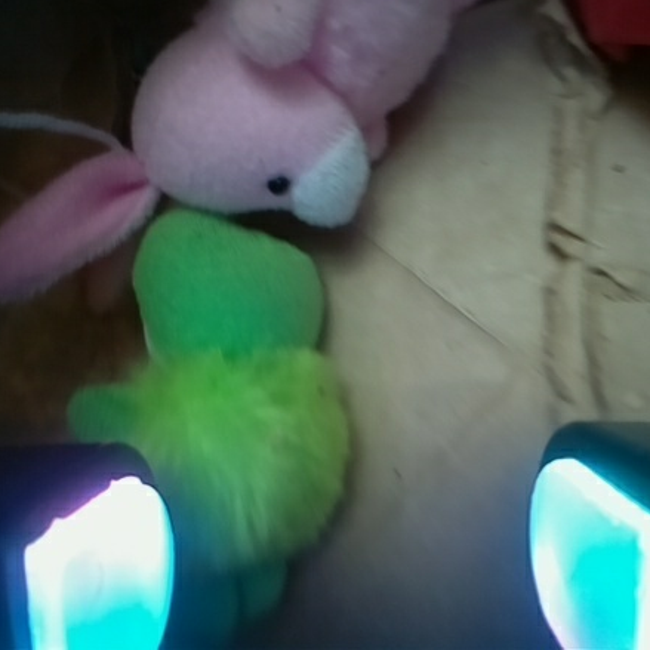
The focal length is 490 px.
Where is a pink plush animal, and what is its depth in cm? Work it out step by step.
Pixel: (261, 110)
Endpoints: (176, 39), (360, 198)
Size in the image = √((360 − 176)² + (198 − 39)²) = 243 px
Physical size ≈ 4.2 cm
Distance = focal length × physical size ÷ size in the image = 490 × 4.2 ÷ 243 = 8.5 cm
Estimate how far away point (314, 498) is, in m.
0.083
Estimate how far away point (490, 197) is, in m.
0.107
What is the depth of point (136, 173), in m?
0.086
